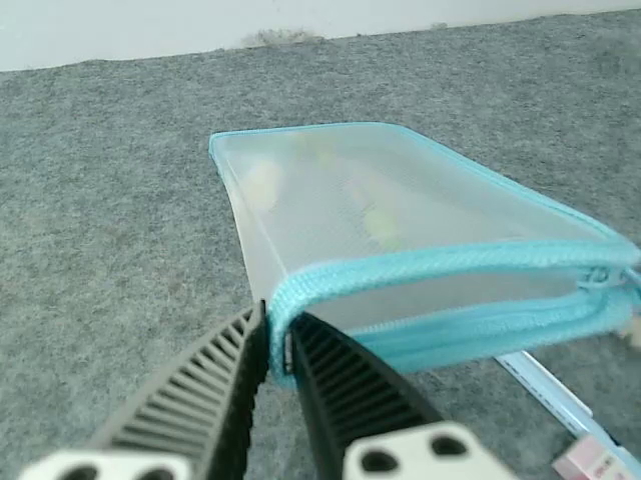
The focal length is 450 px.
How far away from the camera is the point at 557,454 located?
18.8cm

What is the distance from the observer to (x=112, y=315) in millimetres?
249

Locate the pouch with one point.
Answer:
(380,211)

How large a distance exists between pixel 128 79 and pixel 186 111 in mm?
82

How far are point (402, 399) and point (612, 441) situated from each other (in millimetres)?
156

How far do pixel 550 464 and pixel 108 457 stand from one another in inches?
7.14

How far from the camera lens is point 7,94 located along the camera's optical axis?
0.403 meters

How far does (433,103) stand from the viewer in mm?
364

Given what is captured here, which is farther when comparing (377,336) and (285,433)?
(285,433)

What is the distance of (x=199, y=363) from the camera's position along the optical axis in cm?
10.2

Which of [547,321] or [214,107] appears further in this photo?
[214,107]

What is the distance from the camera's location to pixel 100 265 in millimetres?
272

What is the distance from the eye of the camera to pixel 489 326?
15.2 cm

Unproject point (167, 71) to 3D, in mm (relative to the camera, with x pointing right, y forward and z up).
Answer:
(-139, 415, 157)

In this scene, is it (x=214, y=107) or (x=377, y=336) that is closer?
(x=377, y=336)

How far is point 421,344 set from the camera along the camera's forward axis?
149mm

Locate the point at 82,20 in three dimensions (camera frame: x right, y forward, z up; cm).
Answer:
(-21.4, 40.9, 20.1)

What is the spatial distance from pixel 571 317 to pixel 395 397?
0.096m
